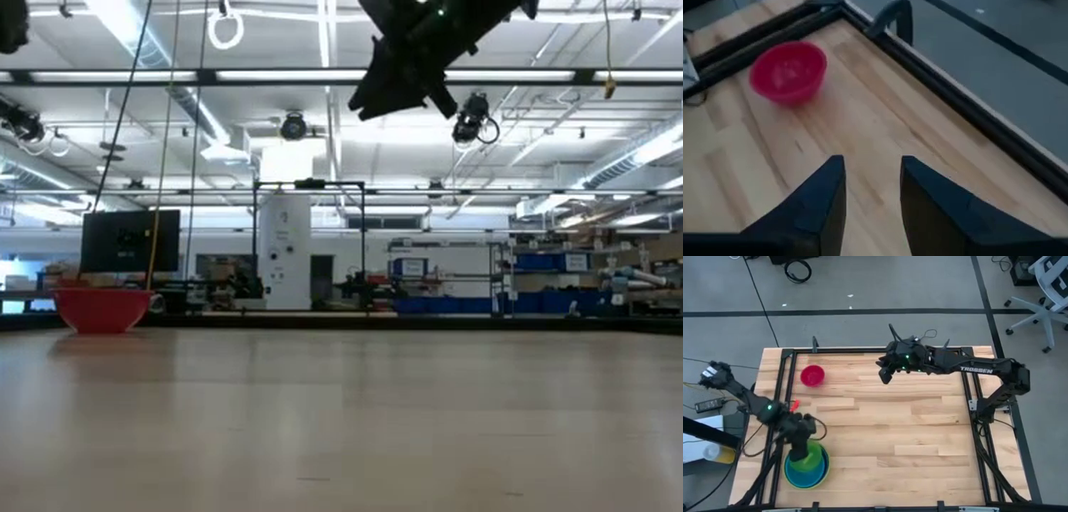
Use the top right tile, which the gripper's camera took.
Along the tool axis, the magenta bowl located at (789, 74) sits beyond the tool tip by 39 cm.
Relative to the end effector, the magenta bowl located at (789, 74) falls on the left.
